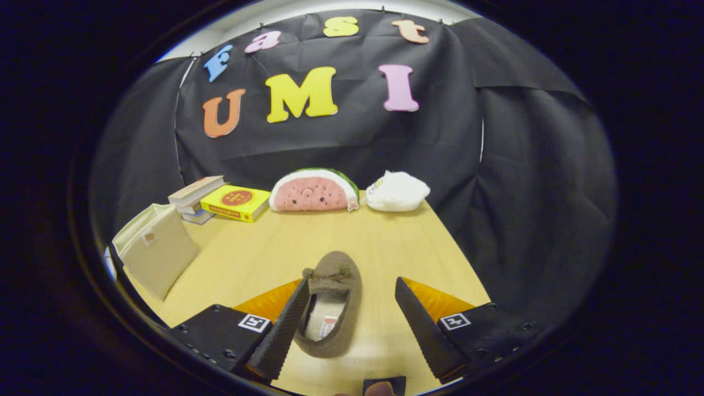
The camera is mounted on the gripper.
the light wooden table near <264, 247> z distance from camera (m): 0.396
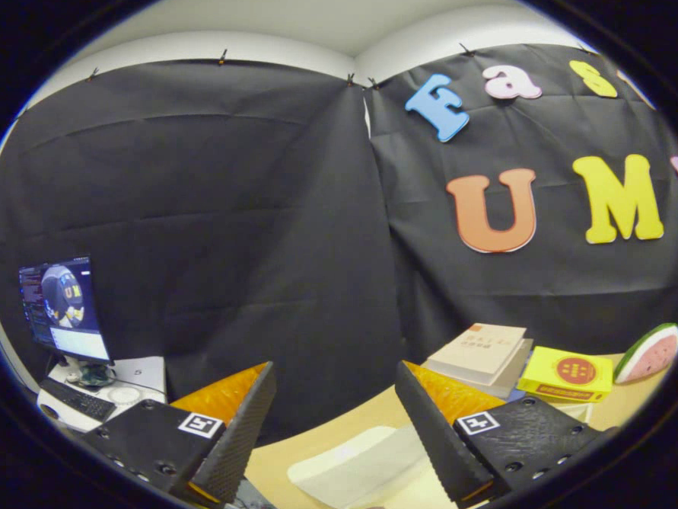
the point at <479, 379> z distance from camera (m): 0.390
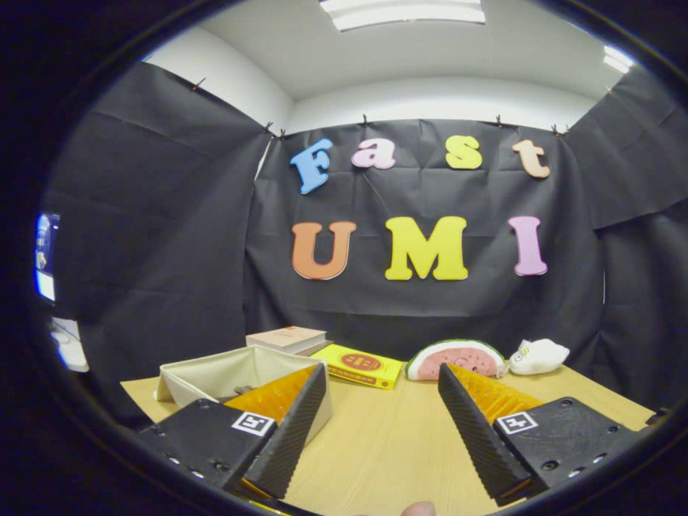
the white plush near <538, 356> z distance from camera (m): 0.461
